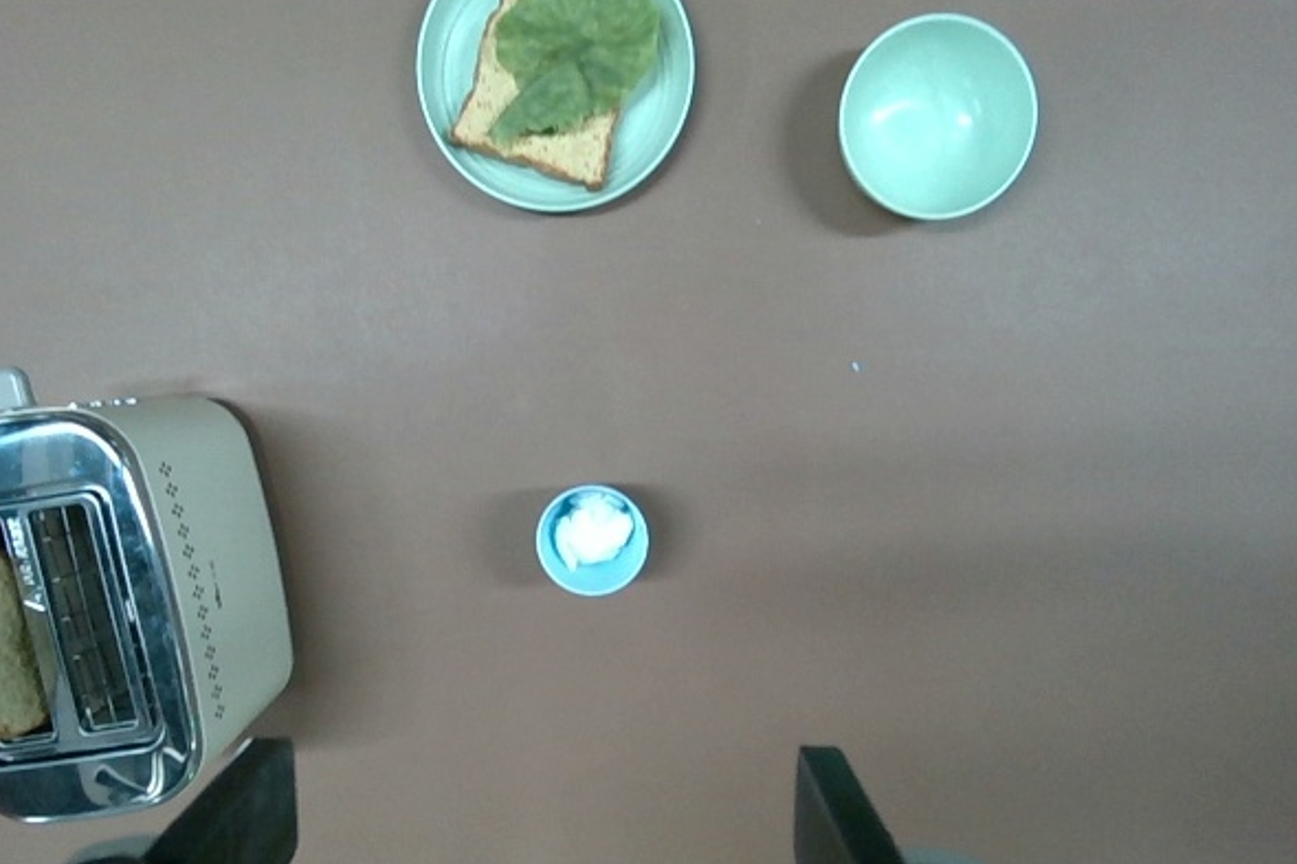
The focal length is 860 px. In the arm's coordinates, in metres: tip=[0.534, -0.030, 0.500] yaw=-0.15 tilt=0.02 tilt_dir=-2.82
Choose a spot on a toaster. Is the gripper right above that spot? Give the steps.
Toaster: pixel (126, 515)
Spot straight below the gripper: (598, 492)
Gap right in the image ≈ -0.274 m
Gap up in the image ≈ 0.010 m (measured parallel to the ground, though from here the point appears below the landing spot)
Image right, in the arm's axes = (cos(yaw), sin(yaw)) = (cos(-0.15), sin(-0.15)) = (0.989, -0.149)
Image up, in the arm's axes = (-sin(yaw), cos(yaw)) = (0.149, 0.989)
Move = gap right × image right + gap up × image up = -0.274 × (0.989, -0.149) + 0.010 × (0.149, 0.989) = (-0.269, 0.051) m
Goal = tip + move = (0.534, -0.030) + (-0.269, 0.051) = (0.265, 0.021) m
Length of the move = √((-0.269)² + 0.051²) = 0.274 m
Lined up (within 0.02 m)? 0.274 ≥ 0.02, so no
